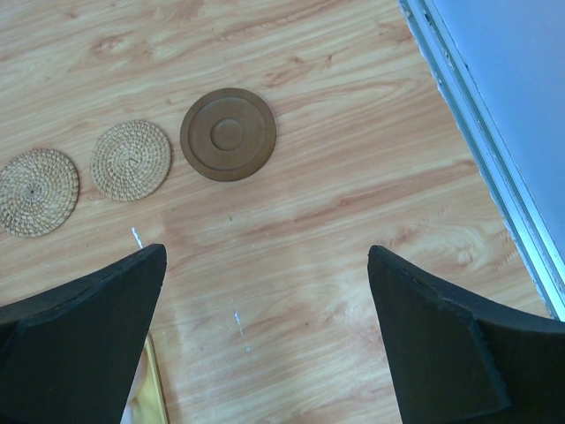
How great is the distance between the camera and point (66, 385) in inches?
3.21

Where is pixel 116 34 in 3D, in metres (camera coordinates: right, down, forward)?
(-0.212, -0.227, 0.439)

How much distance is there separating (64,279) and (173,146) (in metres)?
0.192

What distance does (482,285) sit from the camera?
0.336m

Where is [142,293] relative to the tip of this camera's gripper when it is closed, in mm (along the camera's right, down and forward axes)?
(-44, 11, -23)

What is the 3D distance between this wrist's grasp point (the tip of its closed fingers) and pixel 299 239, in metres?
0.216

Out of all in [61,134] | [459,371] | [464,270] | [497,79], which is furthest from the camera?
[61,134]

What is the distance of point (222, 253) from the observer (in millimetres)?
367

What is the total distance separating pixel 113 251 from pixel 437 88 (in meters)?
0.406

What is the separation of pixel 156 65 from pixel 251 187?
20.1 cm

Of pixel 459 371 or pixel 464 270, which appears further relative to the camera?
pixel 464 270

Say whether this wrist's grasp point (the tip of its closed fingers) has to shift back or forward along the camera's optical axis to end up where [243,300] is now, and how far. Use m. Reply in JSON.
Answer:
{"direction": "forward", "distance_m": 0.206}

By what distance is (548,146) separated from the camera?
0.345m

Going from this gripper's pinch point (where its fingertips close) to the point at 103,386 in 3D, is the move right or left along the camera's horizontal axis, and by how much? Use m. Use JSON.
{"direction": "left", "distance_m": 0.045}

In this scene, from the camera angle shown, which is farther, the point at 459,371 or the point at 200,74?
the point at 200,74

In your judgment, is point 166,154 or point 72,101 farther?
point 72,101

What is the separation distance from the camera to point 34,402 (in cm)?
7.3

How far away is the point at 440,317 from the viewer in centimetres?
8.5

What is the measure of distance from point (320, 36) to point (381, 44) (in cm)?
7.3

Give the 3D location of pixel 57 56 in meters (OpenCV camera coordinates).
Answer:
(-0.288, -0.198, 0.440)

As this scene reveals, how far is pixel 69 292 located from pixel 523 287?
0.385 m

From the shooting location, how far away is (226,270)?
1.190 feet

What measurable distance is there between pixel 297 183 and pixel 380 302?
0.251m

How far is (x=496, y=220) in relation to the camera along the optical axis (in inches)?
13.70

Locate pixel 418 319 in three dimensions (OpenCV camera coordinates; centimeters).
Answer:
(4.0, 3.1, 9.8)

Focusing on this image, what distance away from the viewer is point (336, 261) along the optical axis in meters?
0.354

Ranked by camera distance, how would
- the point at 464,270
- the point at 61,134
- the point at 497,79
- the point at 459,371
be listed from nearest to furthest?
the point at 459,371, the point at 464,270, the point at 497,79, the point at 61,134
